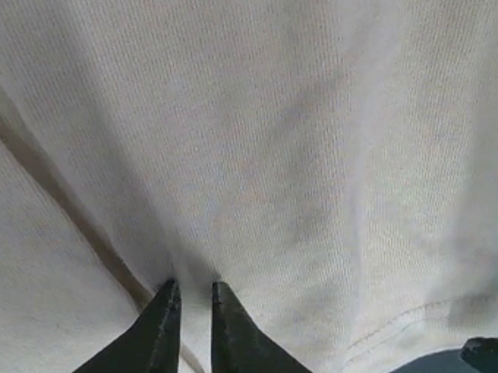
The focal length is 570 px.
What side-to-side motion aligns the claw with the tan cloth located at (158, 56) in cm?
Left 0.6 centimeters
Along the direction of approach, how far does the tan cloth located at (158, 56) lie ahead of the tips in cm?
1.2 centimeters
